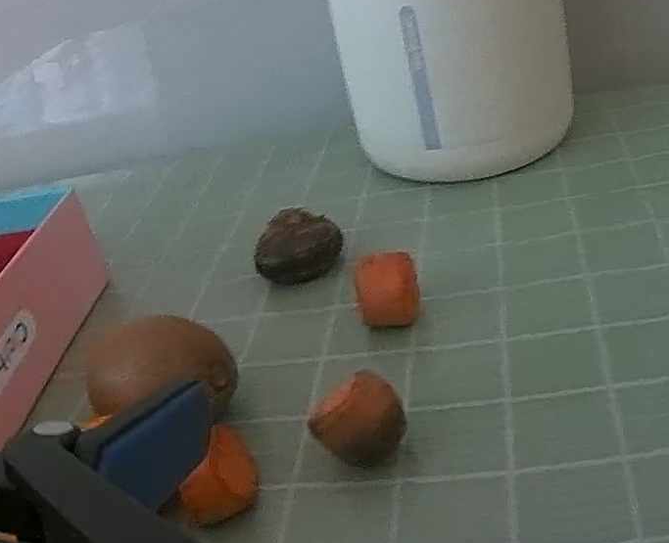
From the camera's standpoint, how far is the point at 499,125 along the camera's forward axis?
1.222ft

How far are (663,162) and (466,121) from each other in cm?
10.9

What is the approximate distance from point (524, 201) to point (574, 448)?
0.169 metres

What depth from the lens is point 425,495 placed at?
0.749 ft

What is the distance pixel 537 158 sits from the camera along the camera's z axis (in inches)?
15.43

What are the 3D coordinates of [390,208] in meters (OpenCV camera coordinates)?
(0.030, -0.034, 0.391)

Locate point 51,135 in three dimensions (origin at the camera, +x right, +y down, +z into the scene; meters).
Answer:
(-0.244, -0.110, 0.584)

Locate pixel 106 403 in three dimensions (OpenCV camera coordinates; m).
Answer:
(-0.086, 0.049, 0.260)

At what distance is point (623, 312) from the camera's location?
0.896 ft

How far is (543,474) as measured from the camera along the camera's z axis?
221 millimetres

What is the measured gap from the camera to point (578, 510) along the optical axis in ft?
0.674

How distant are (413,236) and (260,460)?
0.150 meters

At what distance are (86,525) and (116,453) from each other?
0.034 meters

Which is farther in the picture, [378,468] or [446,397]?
[446,397]

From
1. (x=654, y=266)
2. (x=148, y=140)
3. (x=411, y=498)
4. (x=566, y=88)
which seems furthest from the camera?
(x=148, y=140)

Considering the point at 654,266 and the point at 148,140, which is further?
the point at 148,140

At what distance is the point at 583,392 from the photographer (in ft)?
0.807

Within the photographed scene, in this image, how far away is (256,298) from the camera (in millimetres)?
352

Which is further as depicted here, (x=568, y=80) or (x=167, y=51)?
(x=167, y=51)

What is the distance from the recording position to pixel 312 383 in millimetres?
290

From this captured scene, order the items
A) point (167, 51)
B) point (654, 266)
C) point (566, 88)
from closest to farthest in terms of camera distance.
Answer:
point (654, 266) < point (566, 88) < point (167, 51)

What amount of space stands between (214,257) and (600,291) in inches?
8.08

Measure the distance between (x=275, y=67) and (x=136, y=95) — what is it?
4.67 inches
